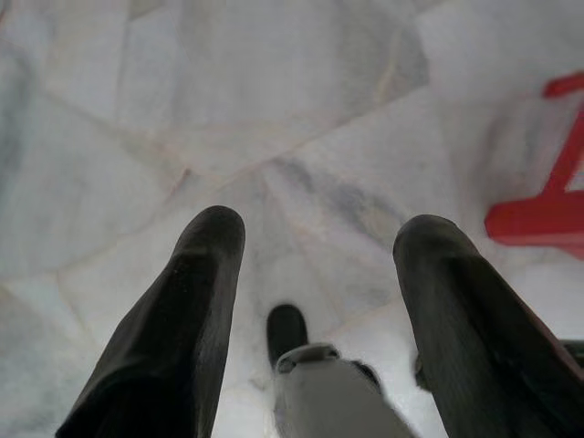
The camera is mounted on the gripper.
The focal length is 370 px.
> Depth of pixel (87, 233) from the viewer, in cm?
63.5
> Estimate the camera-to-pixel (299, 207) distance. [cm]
65.8
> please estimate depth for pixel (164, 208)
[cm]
64.5
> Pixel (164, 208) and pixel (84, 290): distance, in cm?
19.2
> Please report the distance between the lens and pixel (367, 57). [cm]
67.7
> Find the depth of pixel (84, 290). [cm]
63.0
